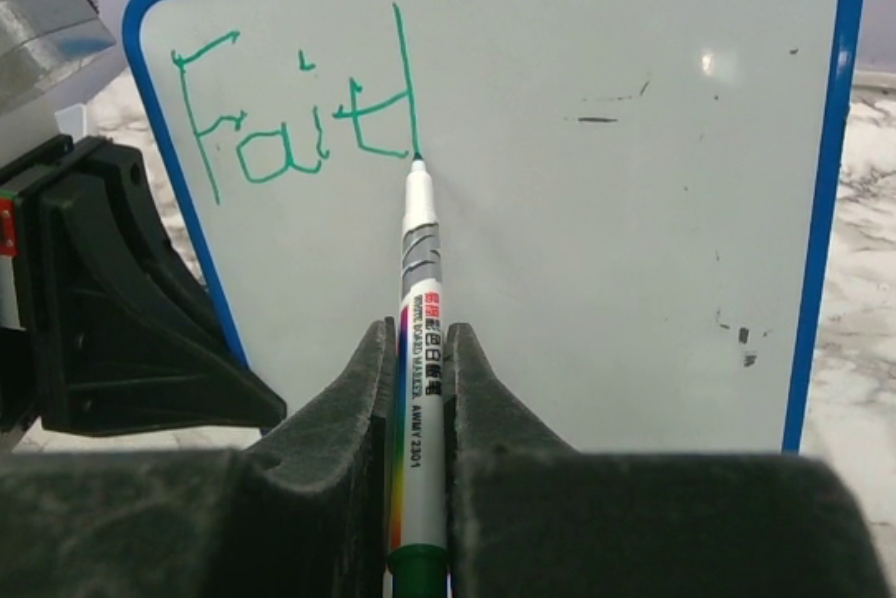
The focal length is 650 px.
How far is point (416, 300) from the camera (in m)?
0.146
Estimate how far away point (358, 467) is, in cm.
7.3
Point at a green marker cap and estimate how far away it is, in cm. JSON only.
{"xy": [416, 565], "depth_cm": 9.0}
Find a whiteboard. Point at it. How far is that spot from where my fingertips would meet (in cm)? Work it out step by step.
Where the fingertips would meet: at (432, 340), depth ≈ 14.9 cm
Whiteboard: at (620, 85), depth ≈ 18.0 cm
Ahead = object depth - fingertip depth = 18.0 - 14.9 = 3.1 cm
Right of the fingertips ≈ 5.1 cm
Down from the fingertips ≈ -6.7 cm
Total distance = sqrt(ahead^2 + right^2 + down^2) = sqrt(3.1^2 + 5.1^2 + (-6.7)^2) = 9.0 cm
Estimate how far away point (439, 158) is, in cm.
20.1
